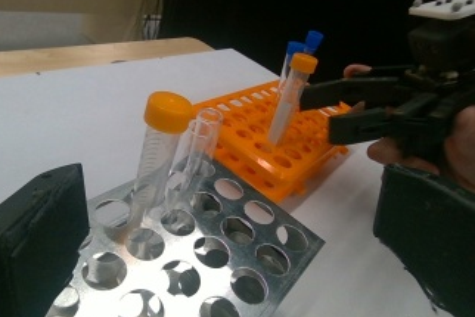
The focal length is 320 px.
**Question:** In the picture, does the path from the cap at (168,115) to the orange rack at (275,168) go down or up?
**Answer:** down

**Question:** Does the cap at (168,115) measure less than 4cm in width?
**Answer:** Yes

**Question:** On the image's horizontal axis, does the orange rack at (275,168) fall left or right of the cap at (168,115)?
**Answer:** right

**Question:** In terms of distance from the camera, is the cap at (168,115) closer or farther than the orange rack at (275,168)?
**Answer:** closer

